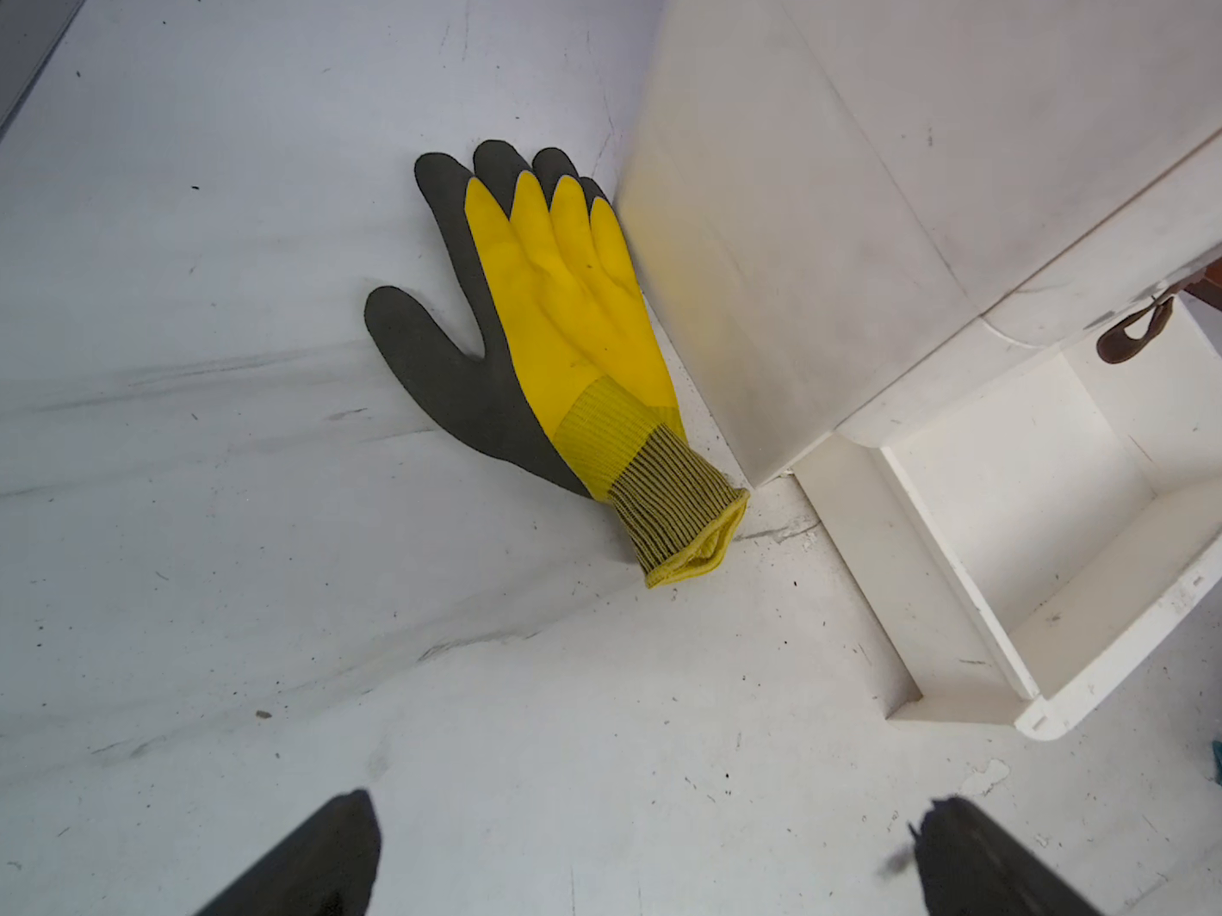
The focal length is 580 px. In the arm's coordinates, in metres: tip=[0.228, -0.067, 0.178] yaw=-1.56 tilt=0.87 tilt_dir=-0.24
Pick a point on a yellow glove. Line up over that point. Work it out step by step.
Yellow glove: pixel (560, 324)
Spot straight below the gripper: (550, 773)
Gap right in the picture: about -0.010 m
Gap up in the picture: about 0.187 m
Picture right, in the arm's axes = (cos(yaw), sin(yaw)) = (cos(-1.56), sin(-1.56)) = (0.011, -1.000)
Picture up, in the arm's axes = (-sin(yaw), cos(yaw)) = (1.000, 0.011)
Move = gap right * picture right + gap up * picture up = -0.010 * (0.011, -1.000) + 0.187 * (1.000, 0.011) = (0.187, 0.012) m
New position = tip + move = (0.228, -0.067) + (0.187, 0.012) = (0.415, -0.055) m
Length of the move = sqrt(0.187^2 + 0.012^2) = 0.187 m
Lined up already (within 0.02 m)? 0.187 >= 0.02, so no
